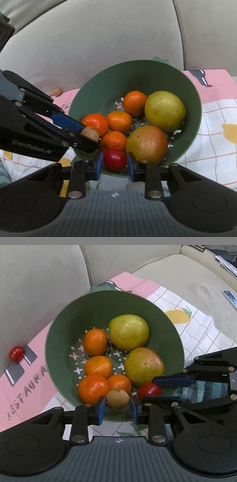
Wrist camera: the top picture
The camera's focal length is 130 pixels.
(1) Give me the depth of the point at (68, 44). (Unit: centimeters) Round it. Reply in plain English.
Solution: The point at (68, 44) appears at a camera distance of 32 centimeters.
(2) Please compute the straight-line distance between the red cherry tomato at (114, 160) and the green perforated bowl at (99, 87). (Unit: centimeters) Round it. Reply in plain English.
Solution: Taking depth into account, the red cherry tomato at (114, 160) and the green perforated bowl at (99, 87) are 15 centimeters apart.
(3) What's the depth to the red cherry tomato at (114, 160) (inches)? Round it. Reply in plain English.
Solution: The red cherry tomato at (114, 160) sits 5 inches from the camera.
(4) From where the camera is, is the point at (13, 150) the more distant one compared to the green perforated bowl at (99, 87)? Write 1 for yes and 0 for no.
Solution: 0
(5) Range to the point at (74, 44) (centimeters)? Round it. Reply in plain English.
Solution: The point at (74, 44) appears at a camera distance of 32 centimeters.
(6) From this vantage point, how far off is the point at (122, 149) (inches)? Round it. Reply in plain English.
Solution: The camera sees the point at (122, 149) at a depth of 8 inches.
